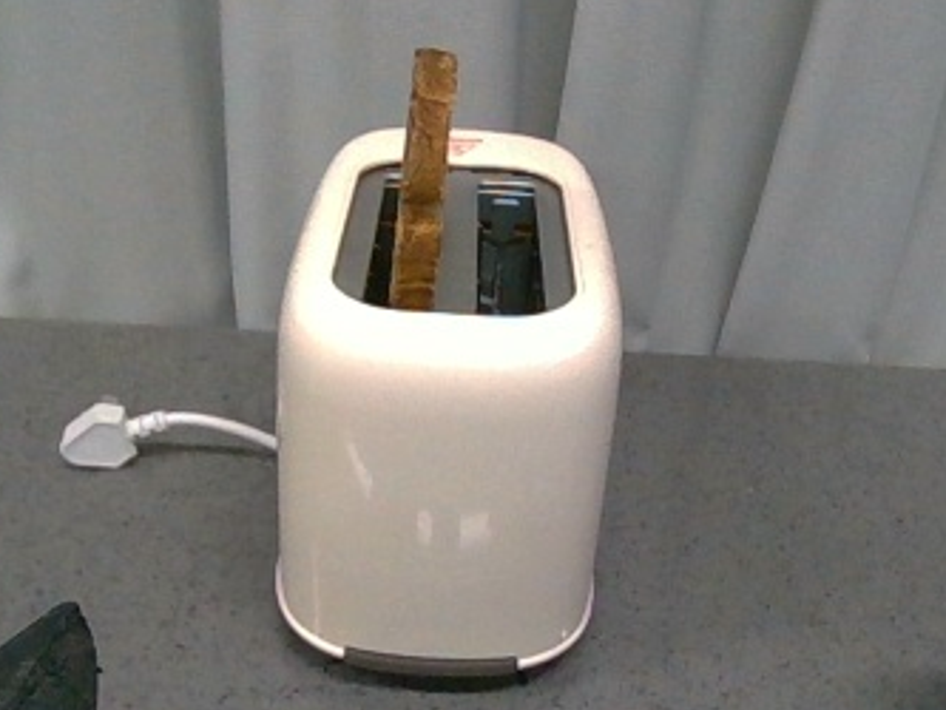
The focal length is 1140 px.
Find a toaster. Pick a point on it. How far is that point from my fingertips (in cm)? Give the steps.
Where the fingertips would meet: pixel (571, 645), depth ~ 10.2 cm
Toaster: pixel (450, 441), depth ~ 40.0 cm
Ahead = object depth - fingertip depth = 40.0 - 10.2 = 29.8 cm
Right of the fingertips ~ -1.2 cm
Down from the fingertips ~ -1.8 cm
Straight-line distance = sqrt(ahead**2 + right**2 + down**2) = sqrt(29.8**2 + (-1.2)**2 + (-1.8)**2) = 29.9 cm
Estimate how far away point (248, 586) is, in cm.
51.8
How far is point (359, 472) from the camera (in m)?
0.411
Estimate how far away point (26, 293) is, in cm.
72.6
